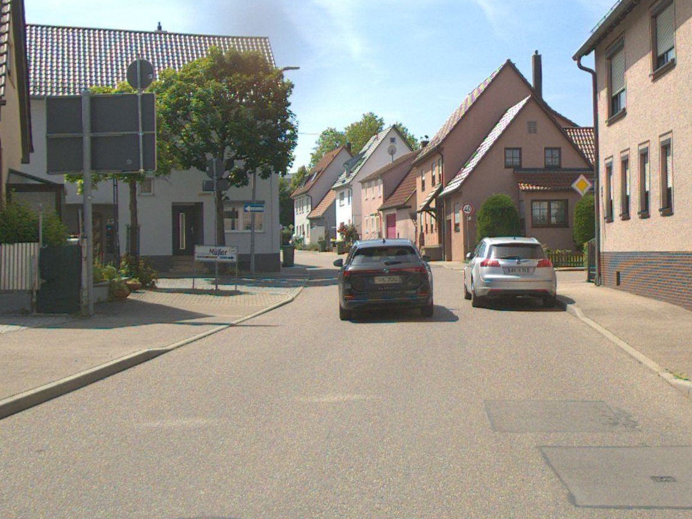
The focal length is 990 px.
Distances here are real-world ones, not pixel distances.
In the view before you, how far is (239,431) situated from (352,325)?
9218 millimetres

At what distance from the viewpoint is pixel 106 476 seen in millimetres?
6842

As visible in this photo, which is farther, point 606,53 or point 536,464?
point 606,53

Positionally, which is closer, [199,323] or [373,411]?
[373,411]

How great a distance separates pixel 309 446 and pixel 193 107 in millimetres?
28755

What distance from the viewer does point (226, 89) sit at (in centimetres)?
3584

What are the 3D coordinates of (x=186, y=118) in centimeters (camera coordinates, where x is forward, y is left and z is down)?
(3515, 553, -471)

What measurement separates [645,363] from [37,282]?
12.5 meters

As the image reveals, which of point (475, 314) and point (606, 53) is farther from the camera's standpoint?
point (606, 53)

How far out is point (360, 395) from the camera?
31.4 feet

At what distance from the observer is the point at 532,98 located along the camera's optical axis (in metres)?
50.4

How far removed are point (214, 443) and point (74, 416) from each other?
94.6 inches

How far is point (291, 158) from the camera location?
128 ft

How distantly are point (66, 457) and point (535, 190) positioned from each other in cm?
4329

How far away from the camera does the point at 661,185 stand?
793 inches

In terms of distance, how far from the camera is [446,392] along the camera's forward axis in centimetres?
966

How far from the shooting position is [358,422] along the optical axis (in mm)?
8210

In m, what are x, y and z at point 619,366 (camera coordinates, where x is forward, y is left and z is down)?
(11.39, -3.19, 1.19)

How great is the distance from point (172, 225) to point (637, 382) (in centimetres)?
3205

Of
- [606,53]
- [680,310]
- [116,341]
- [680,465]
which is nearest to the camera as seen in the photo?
[680,465]

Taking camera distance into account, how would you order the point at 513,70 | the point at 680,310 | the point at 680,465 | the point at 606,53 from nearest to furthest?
1. the point at 680,465
2. the point at 680,310
3. the point at 606,53
4. the point at 513,70

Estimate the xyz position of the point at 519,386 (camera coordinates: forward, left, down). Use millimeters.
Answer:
(9945, -1748, 1227)

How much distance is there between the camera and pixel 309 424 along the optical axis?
8261 mm
